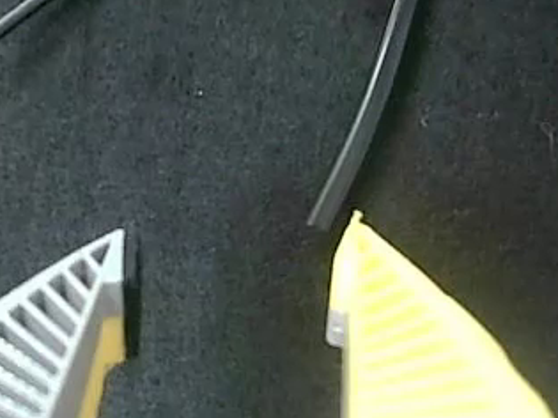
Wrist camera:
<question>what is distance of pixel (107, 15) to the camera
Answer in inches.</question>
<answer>6.5</answer>
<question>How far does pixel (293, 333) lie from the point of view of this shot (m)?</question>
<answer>0.165</answer>
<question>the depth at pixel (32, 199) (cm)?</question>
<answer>16.4</answer>
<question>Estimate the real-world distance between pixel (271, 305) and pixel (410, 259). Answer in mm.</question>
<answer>29</answer>
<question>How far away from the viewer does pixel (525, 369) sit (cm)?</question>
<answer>16.6</answer>
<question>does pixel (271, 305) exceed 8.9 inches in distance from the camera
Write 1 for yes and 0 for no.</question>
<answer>0</answer>
